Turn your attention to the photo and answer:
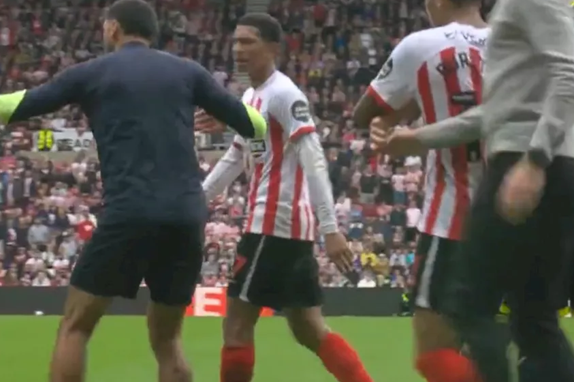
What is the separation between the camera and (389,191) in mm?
43738

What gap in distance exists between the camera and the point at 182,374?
10904mm

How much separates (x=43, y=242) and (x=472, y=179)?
106 ft

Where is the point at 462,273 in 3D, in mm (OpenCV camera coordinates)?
(529, 249, 7741)

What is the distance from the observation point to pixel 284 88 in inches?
490

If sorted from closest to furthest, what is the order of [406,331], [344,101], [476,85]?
[476,85], [406,331], [344,101]

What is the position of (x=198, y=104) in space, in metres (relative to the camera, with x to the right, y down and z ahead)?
(-0.37, -0.36, 10.66)

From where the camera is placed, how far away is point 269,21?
513 inches

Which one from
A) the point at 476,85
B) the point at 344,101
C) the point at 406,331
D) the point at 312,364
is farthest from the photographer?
the point at 344,101

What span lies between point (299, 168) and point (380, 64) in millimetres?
43271

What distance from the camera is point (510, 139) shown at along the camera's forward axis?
777cm

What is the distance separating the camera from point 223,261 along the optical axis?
1539 inches

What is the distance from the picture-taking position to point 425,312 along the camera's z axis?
9290 mm

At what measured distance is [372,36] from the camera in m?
57.2

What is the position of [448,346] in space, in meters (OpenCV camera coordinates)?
(0.56, 0.54, 8.92)

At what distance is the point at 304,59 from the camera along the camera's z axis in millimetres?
55754

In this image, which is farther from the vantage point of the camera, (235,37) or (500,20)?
(235,37)

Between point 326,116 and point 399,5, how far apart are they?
9.40m

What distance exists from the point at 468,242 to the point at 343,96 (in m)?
43.5

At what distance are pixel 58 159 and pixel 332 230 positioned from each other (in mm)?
34623

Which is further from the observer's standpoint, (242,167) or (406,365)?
(406,365)

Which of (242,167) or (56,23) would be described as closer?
(242,167)

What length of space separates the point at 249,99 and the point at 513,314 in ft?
15.7
